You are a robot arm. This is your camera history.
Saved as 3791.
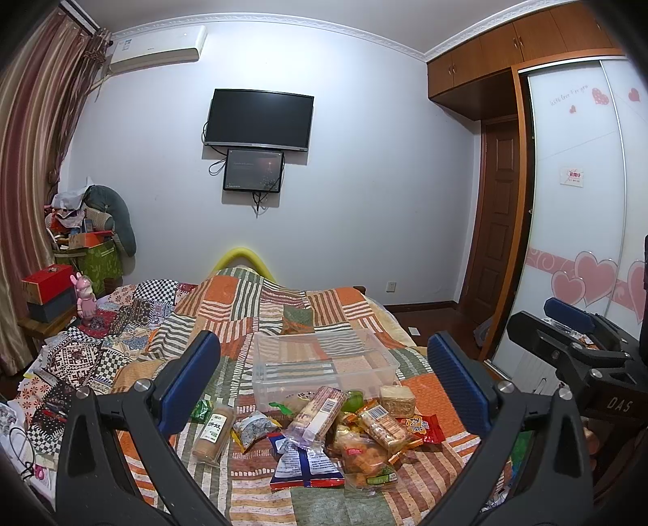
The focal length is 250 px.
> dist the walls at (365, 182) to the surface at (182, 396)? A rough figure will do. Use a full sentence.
The surface at (182, 396) lies at a distance from the walls at (365, 182) of about 194 centimeters.
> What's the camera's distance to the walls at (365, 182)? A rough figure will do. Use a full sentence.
In camera coordinates, the walls at (365, 182) have a depth of 186 centimeters.
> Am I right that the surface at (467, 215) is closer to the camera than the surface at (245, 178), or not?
nope
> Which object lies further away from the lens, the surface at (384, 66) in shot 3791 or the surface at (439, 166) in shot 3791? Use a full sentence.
Depth comparison of the surface at (384, 66) in shot 3791 and the surface at (439, 166) in shot 3791: the farther is the surface at (439, 166) in shot 3791.
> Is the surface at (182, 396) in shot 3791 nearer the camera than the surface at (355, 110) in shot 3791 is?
yep
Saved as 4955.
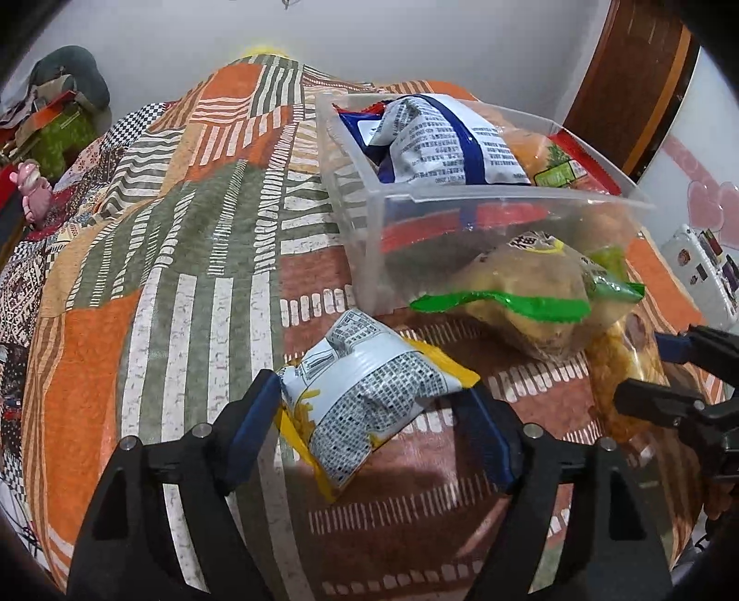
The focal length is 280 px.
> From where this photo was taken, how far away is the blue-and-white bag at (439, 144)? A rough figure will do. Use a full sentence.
Looking through the camera, the blue-and-white bag at (439, 144) is about 10 centimeters away.
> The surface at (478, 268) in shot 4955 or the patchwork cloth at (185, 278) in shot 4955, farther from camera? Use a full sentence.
Between the patchwork cloth at (185, 278) in shot 4955 and the surface at (478, 268) in shot 4955, the one that lies farther from the camera is the patchwork cloth at (185, 278) in shot 4955.
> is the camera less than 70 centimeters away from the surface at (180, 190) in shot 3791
nope
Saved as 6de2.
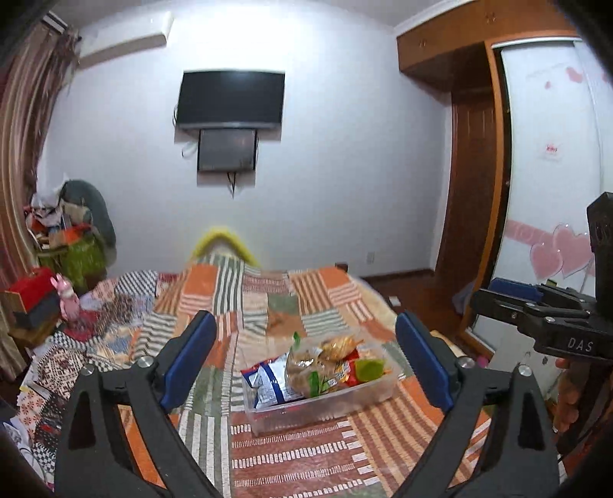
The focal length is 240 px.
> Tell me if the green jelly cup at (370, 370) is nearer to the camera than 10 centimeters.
nope
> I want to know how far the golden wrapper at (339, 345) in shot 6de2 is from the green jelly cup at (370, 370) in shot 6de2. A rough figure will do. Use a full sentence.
The distance from the golden wrapper at (339, 345) in shot 6de2 to the green jelly cup at (370, 370) in shot 6de2 is 7 centimeters.
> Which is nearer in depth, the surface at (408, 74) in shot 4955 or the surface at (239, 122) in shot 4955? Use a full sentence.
Of the surface at (408, 74) in shot 4955 and the surface at (239, 122) in shot 4955, the shallower in depth is the surface at (239, 122) in shot 4955.
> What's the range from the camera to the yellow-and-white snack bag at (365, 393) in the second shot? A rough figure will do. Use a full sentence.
The photo places the yellow-and-white snack bag at (365, 393) in the second shot at a depth of 9 centimeters.
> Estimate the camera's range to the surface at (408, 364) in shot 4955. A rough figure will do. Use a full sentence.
The surface at (408, 364) in shot 4955 is at a depth of 10 centimeters.
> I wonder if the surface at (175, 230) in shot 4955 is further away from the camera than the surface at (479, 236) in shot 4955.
yep
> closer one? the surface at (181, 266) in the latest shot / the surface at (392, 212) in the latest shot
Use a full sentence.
Of the surface at (181, 266) in the latest shot and the surface at (392, 212) in the latest shot, nearest the camera position is the surface at (181, 266) in the latest shot.
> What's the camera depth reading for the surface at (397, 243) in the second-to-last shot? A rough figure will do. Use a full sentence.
The distance from the camera to the surface at (397, 243) in the second-to-last shot comes out to 10 centimeters.
